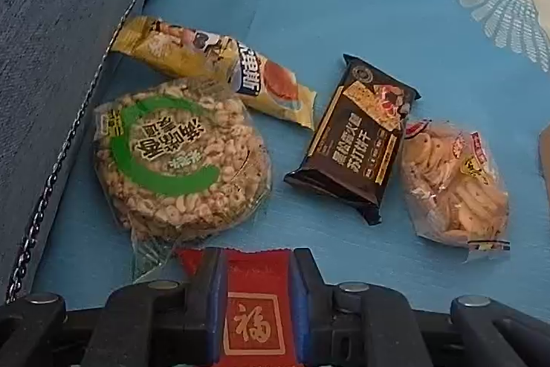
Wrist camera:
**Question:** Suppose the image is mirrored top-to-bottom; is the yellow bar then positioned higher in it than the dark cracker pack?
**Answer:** no

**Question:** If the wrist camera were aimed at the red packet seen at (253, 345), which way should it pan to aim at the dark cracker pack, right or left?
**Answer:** right

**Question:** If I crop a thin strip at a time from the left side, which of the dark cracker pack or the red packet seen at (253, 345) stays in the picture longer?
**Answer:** the dark cracker pack

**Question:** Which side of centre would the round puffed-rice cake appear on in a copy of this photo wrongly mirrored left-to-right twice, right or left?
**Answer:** left

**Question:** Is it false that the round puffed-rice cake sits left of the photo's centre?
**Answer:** no

